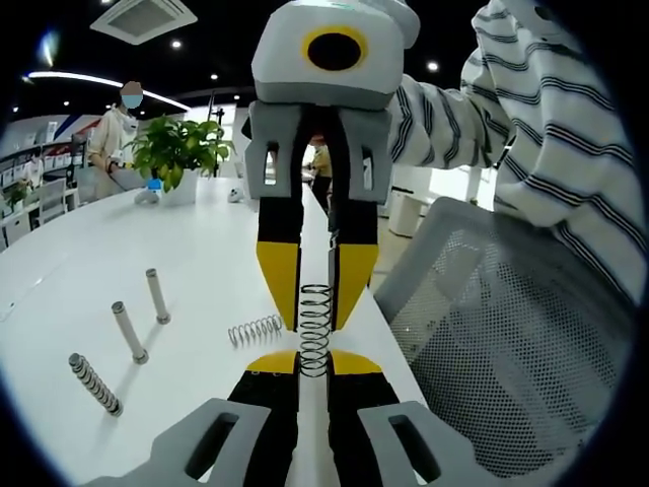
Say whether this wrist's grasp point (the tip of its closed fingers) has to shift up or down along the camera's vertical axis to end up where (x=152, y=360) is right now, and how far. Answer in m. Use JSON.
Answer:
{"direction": "down", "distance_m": 0.035}

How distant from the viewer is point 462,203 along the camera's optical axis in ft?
0.72

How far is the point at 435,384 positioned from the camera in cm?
17.0

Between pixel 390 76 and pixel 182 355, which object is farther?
pixel 182 355

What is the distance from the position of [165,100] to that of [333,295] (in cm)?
607.9

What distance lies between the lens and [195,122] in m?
0.55

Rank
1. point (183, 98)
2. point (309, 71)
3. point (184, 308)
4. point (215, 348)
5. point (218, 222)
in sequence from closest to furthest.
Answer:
point (309, 71), point (215, 348), point (184, 308), point (218, 222), point (183, 98)

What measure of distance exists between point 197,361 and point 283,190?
15.6 cm

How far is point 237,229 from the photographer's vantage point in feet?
1.51

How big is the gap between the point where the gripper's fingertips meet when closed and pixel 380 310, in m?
0.16

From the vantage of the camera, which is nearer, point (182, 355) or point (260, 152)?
point (260, 152)

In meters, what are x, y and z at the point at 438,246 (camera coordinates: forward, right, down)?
(0.241, 0.150, -0.008)

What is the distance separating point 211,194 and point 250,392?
0.99 m

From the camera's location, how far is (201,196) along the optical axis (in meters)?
0.81

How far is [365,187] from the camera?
108 millimetres

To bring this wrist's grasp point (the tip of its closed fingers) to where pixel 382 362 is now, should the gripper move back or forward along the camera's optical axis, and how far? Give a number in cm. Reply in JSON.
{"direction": "forward", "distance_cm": 6.1}

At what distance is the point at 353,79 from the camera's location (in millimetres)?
80

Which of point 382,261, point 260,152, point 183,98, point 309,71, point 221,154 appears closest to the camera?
point 309,71

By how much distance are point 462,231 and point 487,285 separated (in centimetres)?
7.3

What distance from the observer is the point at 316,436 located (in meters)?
0.10

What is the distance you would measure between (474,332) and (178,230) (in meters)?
0.55

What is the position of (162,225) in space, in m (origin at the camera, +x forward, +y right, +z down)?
(0.427, -0.390, -0.066)

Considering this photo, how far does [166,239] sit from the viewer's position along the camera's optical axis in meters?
0.35

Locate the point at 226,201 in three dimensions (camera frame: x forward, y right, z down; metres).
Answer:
(0.743, -0.352, -0.193)

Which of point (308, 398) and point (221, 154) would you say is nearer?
point (308, 398)

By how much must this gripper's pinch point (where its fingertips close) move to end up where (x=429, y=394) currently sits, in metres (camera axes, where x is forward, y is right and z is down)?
(0.052, 0.112, 0.091)

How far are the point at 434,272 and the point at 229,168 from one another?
179.08 inches
